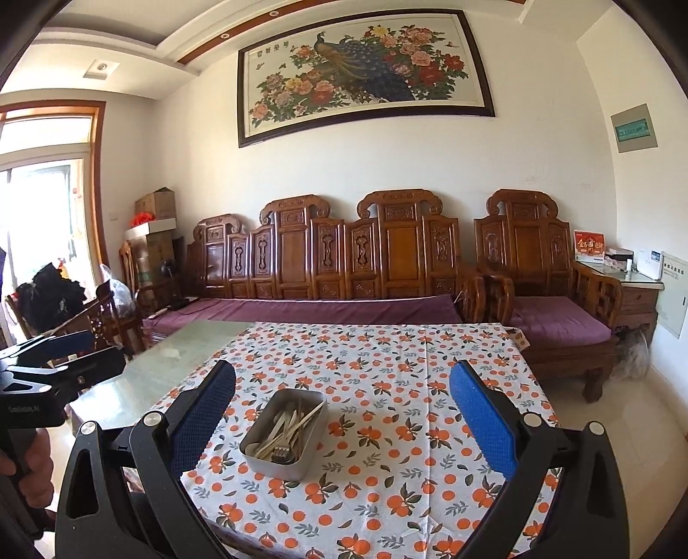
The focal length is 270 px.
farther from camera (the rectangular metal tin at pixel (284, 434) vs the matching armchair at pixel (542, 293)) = The matching armchair.
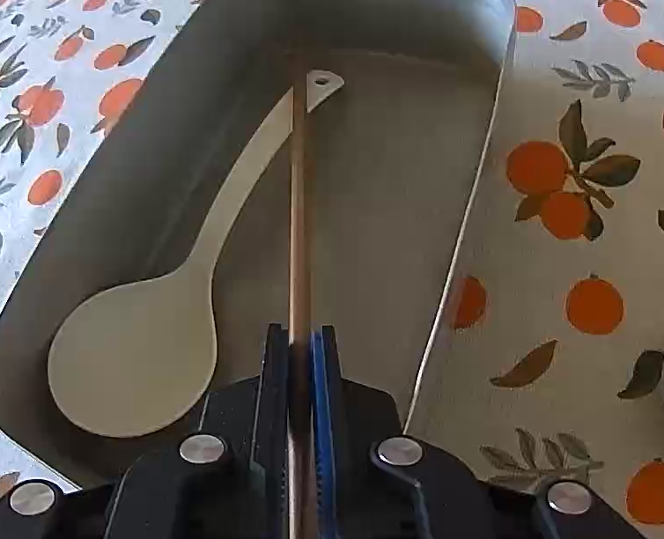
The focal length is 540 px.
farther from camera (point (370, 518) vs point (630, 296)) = Point (630, 296).
